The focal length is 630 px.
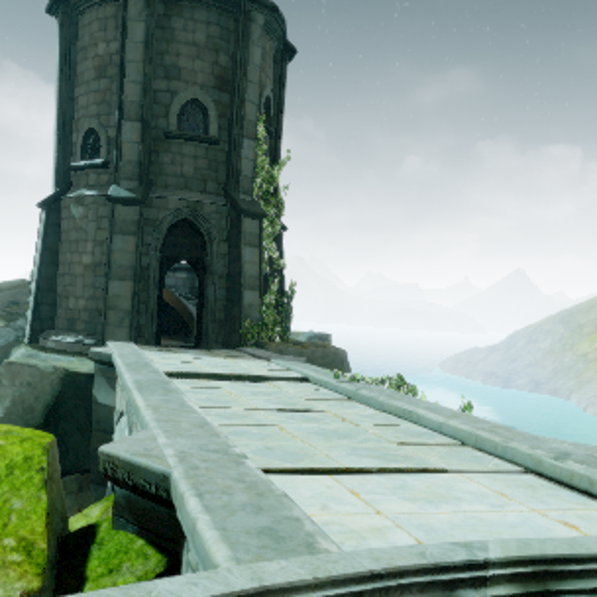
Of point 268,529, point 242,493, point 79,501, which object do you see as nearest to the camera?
point 268,529

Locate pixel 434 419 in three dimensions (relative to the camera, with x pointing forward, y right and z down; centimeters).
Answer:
(766, 161, 150)

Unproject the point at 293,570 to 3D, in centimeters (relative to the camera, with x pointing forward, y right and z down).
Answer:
(266, -3, 121)

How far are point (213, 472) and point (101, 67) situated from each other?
16.2m

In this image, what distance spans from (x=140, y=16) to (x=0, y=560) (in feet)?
52.4

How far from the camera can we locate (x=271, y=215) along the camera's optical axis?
64.1 feet

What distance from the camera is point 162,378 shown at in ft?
30.5

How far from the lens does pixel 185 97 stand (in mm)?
17502

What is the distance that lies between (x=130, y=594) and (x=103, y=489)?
40.1 feet

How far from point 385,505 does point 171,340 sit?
16.6 meters

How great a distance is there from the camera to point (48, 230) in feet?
59.7

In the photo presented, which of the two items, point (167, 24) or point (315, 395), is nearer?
point (315, 395)

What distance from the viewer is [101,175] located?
57.6 feet

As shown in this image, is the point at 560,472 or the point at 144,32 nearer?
the point at 560,472

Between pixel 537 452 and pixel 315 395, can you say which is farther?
pixel 315 395

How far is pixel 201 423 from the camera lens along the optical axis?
6.04m

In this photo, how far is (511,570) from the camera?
3057 millimetres

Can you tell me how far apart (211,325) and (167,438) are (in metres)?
12.5

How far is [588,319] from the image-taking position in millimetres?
66717

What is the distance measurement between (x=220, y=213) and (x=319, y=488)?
1363 centimetres

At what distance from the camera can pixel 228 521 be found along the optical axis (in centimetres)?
332

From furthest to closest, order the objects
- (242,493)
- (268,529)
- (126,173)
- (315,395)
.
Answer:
(126,173), (315,395), (242,493), (268,529)

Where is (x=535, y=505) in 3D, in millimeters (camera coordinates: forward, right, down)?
(5013, 1849, 1665)
